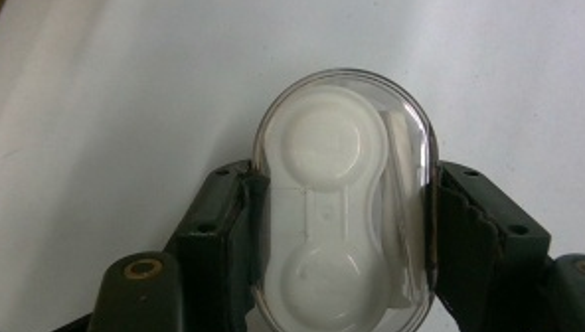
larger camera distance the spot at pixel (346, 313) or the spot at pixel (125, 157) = The spot at pixel (125, 157).
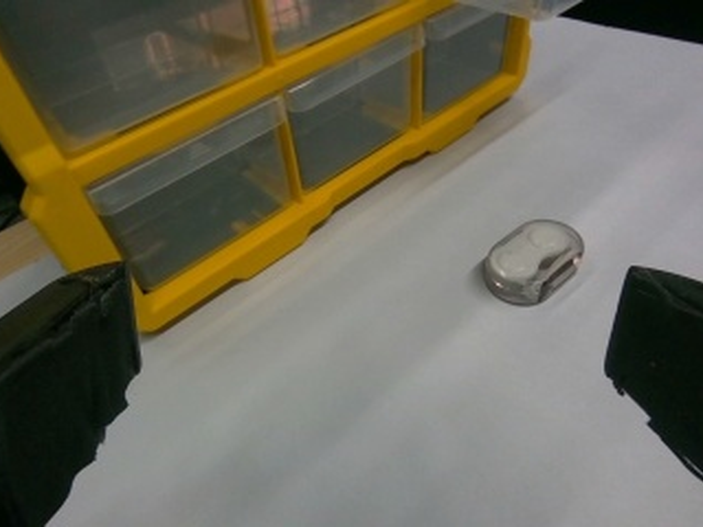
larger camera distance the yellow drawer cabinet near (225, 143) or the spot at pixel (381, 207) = The spot at pixel (381, 207).
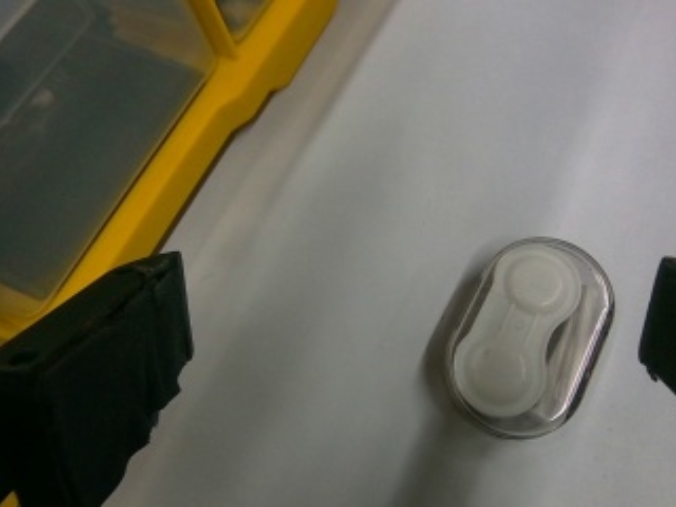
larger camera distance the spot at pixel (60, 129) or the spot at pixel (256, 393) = The spot at pixel (256, 393).
